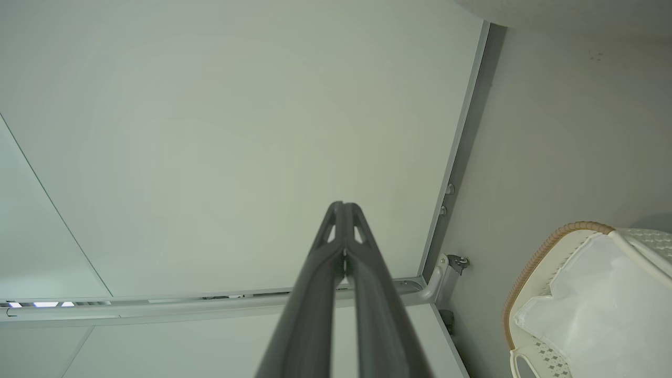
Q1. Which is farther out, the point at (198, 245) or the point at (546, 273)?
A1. point at (198, 245)

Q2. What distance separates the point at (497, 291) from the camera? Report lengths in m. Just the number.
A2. 0.679

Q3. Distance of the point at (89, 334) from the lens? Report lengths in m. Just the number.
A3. 0.761

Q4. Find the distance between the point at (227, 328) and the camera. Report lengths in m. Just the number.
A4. 0.805

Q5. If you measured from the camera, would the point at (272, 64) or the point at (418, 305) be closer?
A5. point at (272, 64)

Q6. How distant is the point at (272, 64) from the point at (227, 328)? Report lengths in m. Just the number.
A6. 0.786

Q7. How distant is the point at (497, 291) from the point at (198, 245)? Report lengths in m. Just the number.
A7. 0.892

